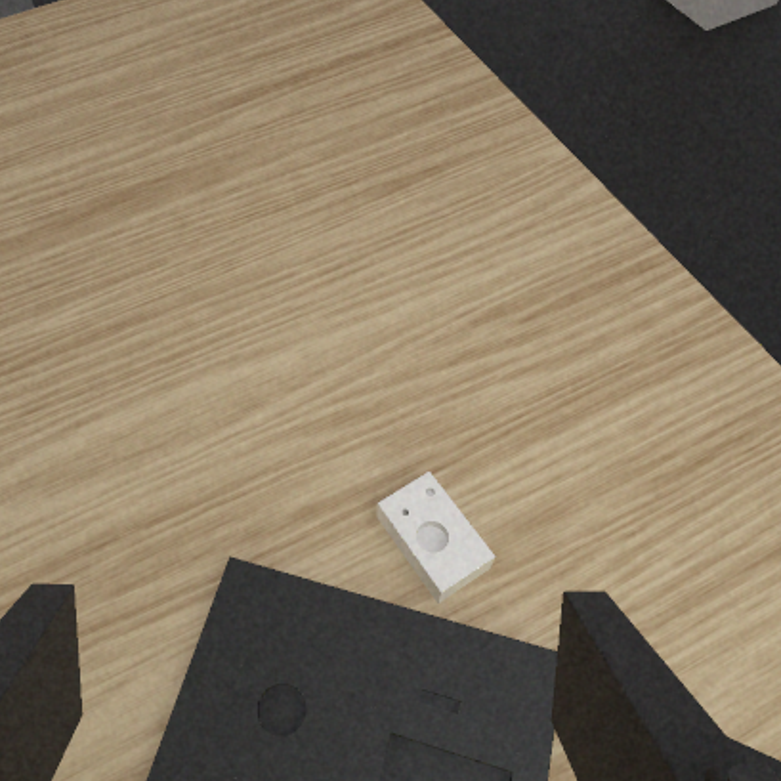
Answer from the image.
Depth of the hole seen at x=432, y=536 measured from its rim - 0.9 cm
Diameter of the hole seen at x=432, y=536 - 1.9 cm
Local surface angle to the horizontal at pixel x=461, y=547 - 0 degrees
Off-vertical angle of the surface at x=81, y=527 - 90 degrees
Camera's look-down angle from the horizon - 60 degrees
